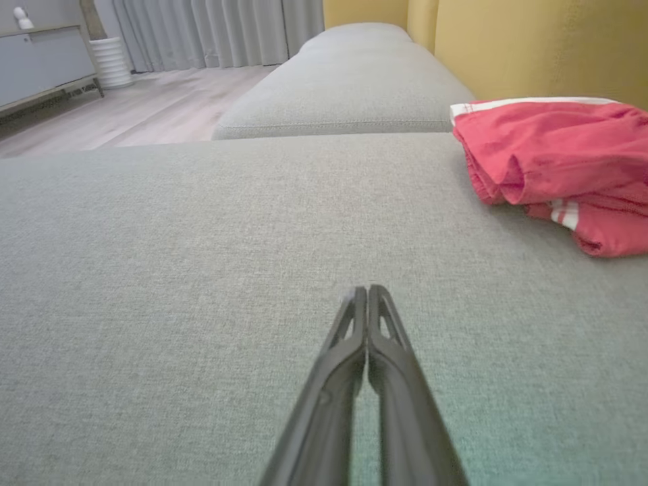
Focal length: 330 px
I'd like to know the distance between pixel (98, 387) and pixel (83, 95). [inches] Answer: 146.2 inches
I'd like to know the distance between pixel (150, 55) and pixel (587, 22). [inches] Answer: 170.2 inches
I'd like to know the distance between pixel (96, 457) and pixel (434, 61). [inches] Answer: 46.7 inches
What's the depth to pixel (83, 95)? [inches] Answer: 121.0 inches
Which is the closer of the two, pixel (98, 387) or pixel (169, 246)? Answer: Pixel (98, 387)
